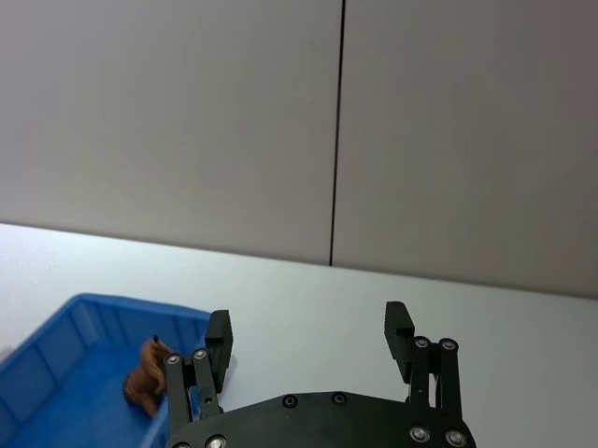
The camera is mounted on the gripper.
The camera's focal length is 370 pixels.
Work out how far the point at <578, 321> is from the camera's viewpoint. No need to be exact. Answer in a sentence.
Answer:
By my estimate, the point at <578, 321> is 47 cm from the camera.
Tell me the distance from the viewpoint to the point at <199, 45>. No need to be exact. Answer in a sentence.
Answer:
The camera sees the point at <199, 45> at a depth of 45 cm.
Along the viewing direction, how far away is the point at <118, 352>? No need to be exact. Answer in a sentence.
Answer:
The camera is separated from the point at <118, 352> by 43 cm.
